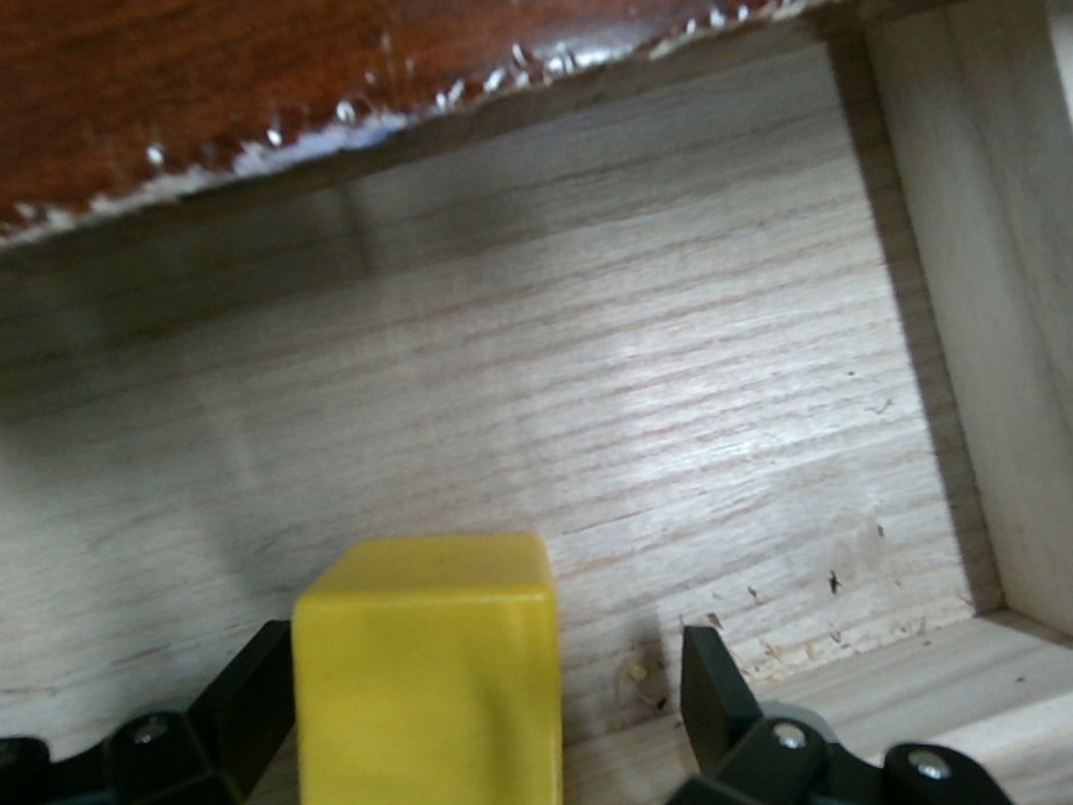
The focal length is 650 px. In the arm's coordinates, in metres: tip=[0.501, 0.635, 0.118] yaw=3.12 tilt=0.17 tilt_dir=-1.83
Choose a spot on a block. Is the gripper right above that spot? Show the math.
Block: at (428, 663)
Where the gripper would land: (498, 641)
Offset right in the image ≈ -0.012 m
Offset up in the image ≈ 0.011 m (measured parallel to the ground, though from here the point appears below the landing spot)
Image right, in the arm's axes = (cos(yaw), sin(yaw)) = (cos(3.12), sin(3.12)) = (-1.000, 0.022)
Image up, in the arm's axes = (-sin(yaw), cos(yaw)) = (-0.022, -1.000)
Move = offset right × image right + offset up × image up = -0.012 × (-1.000, 0.022) + 0.011 × (-0.022, -1.000) = (0.012, -0.011) m
New position = tip + move = (0.501, 0.635) + (0.012, -0.011) = (0.513, 0.624) m
Length of the move = √(0.012² + (-0.011)²) = 0.016 m
Lined up (within 0.02 m)? 0.016 < 0.02, so yes
